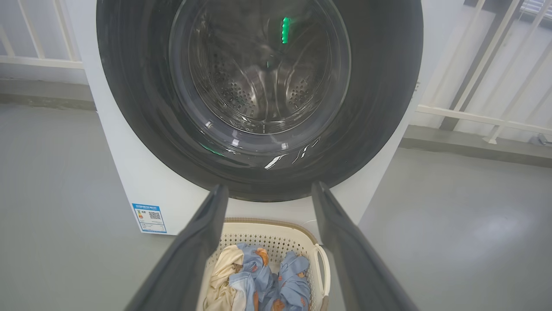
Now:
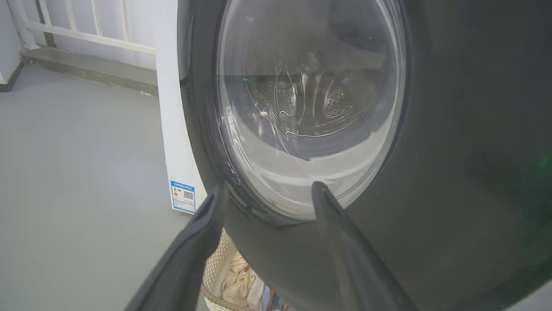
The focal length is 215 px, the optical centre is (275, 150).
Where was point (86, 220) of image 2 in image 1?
[46, 261]
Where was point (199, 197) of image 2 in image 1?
[165, 215]
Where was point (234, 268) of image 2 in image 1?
[214, 283]
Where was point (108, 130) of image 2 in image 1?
[62, 158]
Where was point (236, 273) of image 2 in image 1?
[216, 288]
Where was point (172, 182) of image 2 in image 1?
[134, 204]
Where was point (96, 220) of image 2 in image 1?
[58, 259]
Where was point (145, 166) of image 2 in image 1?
[108, 191]
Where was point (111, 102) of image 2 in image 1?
[65, 127]
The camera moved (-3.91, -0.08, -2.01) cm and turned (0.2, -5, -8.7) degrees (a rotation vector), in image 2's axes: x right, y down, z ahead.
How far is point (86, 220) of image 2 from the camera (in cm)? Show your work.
Same point in image 1: (46, 261)
Lens distortion: too large to triangulate
Estimated depth ~ 54.0 cm
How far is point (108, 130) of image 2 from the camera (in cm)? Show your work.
Same point in image 1: (62, 158)
Lens distortion: too large to triangulate
Estimated depth ~ 87.4 cm
